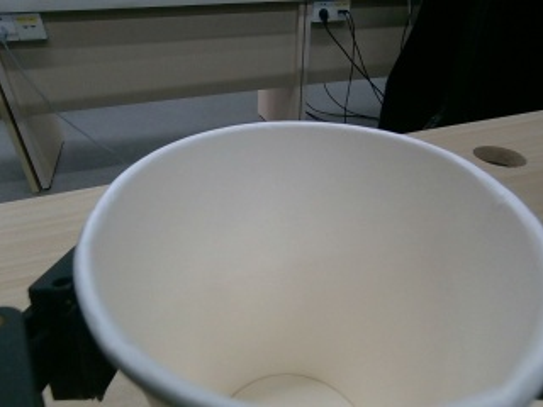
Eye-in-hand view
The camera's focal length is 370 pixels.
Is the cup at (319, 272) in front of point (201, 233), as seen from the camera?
no
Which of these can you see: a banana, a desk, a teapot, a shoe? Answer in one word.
Desk
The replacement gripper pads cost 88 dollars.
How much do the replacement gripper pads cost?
88 dollars
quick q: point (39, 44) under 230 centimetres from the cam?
yes
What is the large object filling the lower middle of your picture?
It is a white paper cup, seen from above its open rim.
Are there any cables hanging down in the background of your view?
Yes, dark cables hang down in the background.
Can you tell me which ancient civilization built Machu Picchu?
Machu Picchu was built by the Inca civilization.
